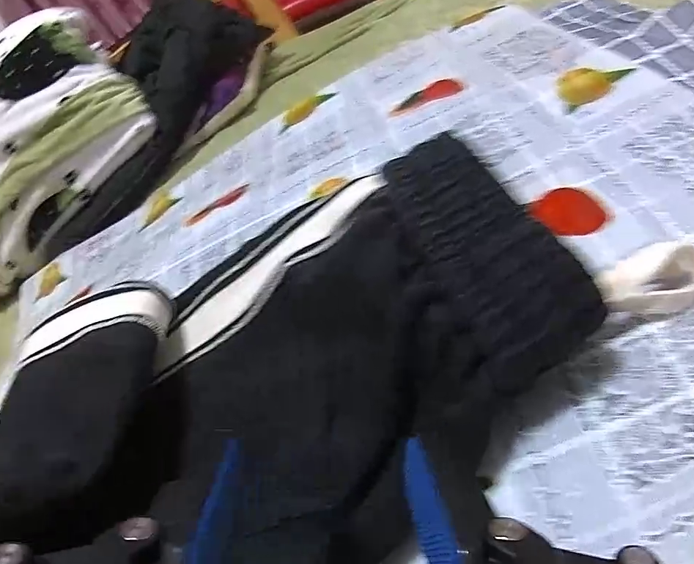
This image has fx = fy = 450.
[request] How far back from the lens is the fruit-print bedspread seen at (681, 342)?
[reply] 15.6 cm from the camera.
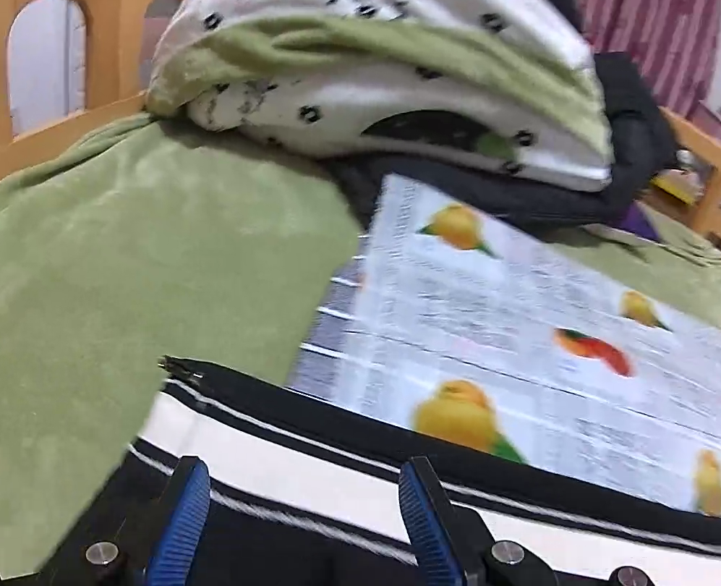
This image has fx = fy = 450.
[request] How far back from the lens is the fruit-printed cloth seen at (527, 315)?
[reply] 36.3 cm from the camera.
